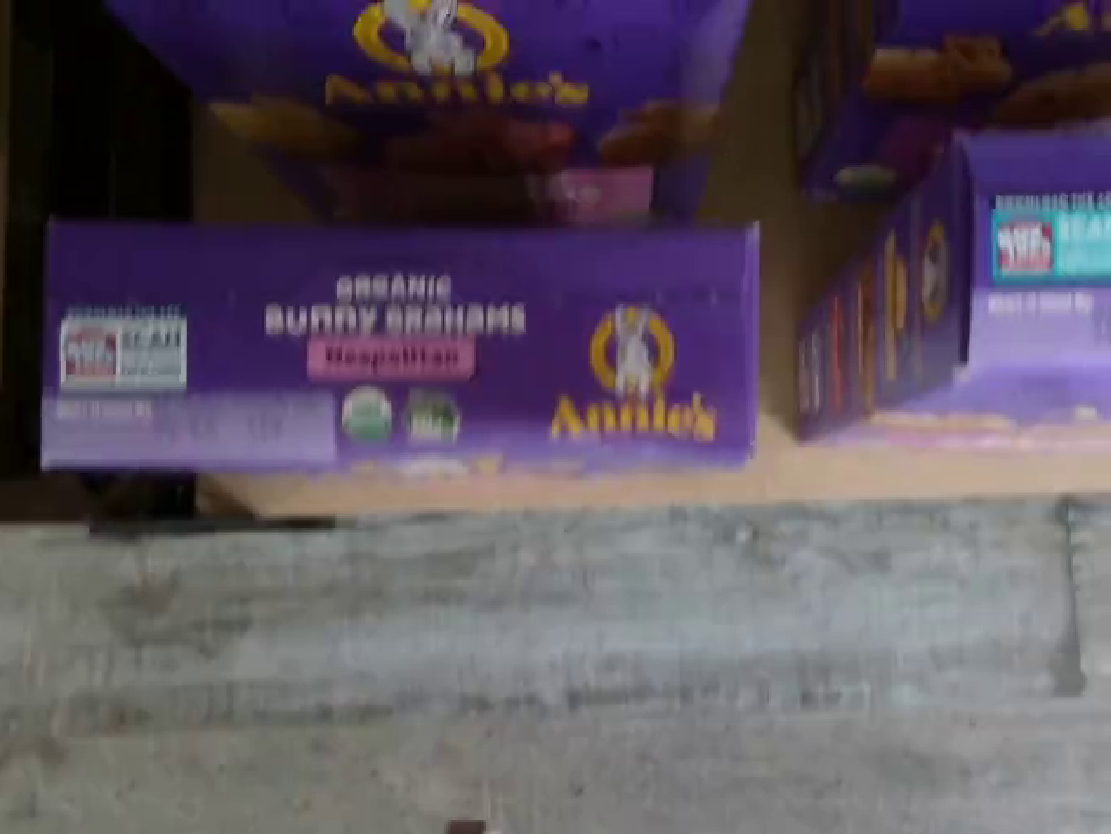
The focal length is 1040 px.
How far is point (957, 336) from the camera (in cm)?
20.0
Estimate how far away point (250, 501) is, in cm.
40.3
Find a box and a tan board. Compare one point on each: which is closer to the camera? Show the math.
Box: at (233, 348), depth ≈ 19.9 cm
Tan board: at (808, 238), depth ≈ 39.9 cm
Compare the depths: 19.9 < 39.9
Closer to the camera: box
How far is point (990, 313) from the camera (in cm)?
19.4
